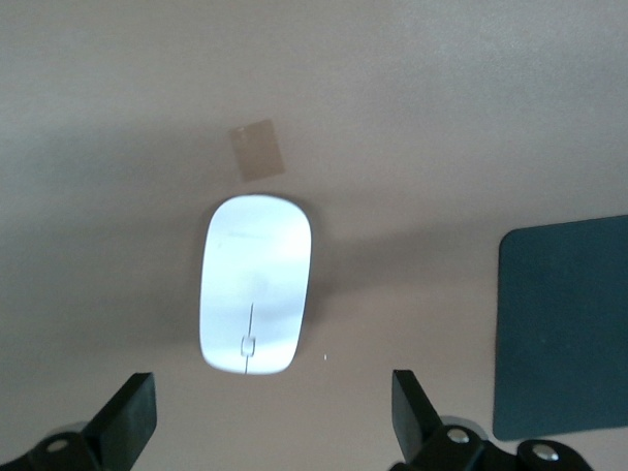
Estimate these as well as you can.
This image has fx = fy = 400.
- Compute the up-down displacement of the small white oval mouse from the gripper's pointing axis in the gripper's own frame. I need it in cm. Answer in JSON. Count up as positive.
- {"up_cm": 4.2}
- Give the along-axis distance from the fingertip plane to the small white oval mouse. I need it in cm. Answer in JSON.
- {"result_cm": 6.4}
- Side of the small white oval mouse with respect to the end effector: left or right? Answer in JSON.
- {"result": "left"}
